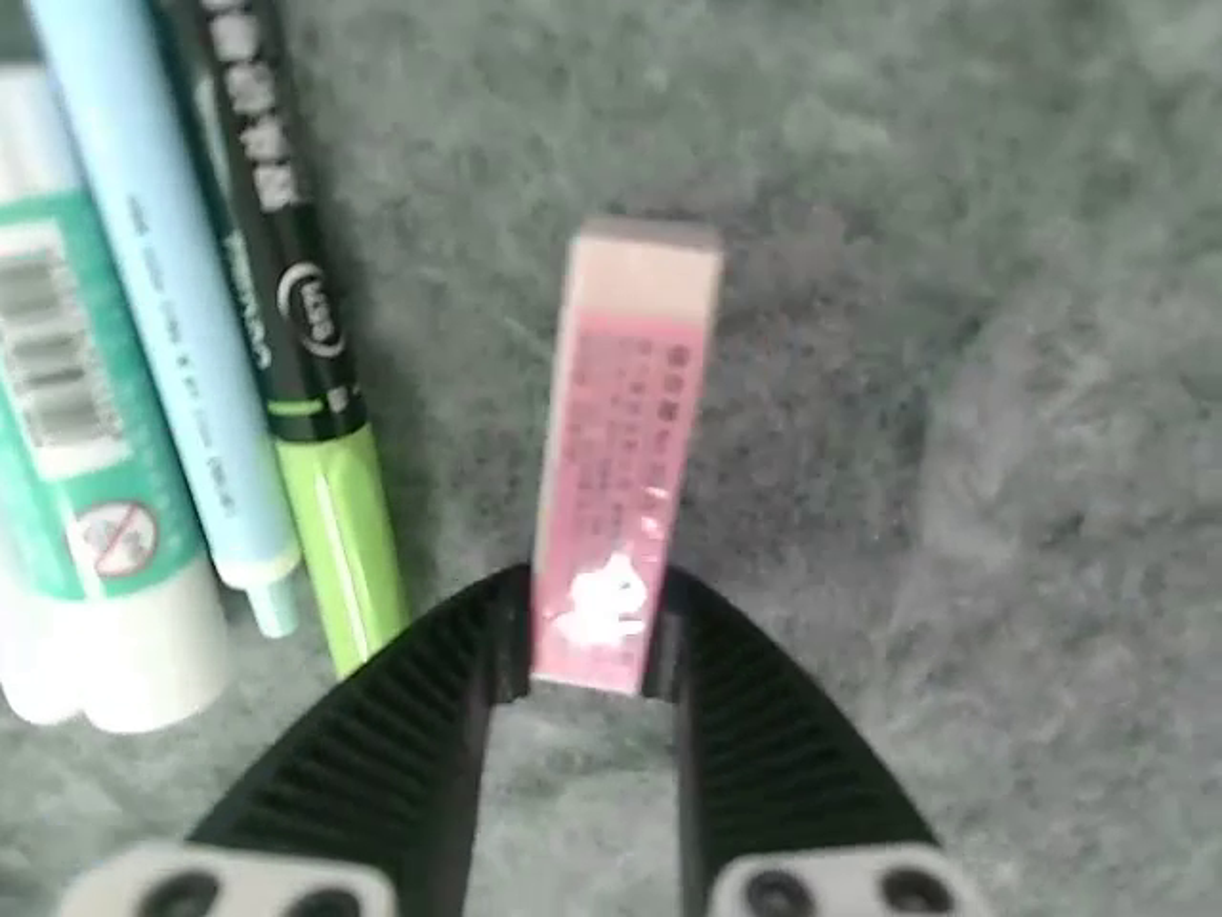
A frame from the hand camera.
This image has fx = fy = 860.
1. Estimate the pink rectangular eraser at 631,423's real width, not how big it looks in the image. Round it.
2 centimeters
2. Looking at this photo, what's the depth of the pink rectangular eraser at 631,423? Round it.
11 centimeters
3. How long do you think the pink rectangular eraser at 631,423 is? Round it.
6 centimeters
